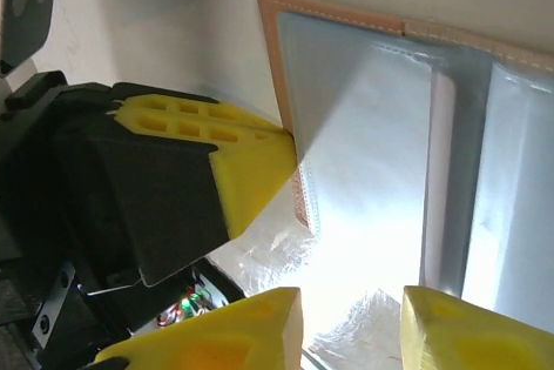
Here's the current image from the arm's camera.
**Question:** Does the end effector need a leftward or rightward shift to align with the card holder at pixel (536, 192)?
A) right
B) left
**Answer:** A)

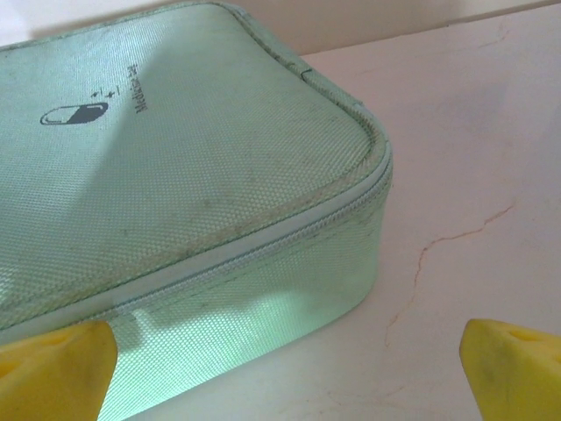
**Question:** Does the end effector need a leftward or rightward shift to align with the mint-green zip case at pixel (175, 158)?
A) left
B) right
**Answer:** A)

